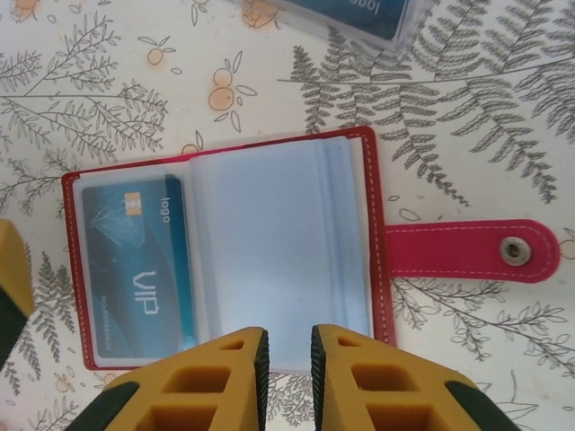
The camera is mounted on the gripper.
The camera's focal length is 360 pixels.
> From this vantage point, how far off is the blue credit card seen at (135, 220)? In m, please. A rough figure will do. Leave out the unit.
0.17
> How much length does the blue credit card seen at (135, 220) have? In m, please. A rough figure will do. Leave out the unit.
0.09
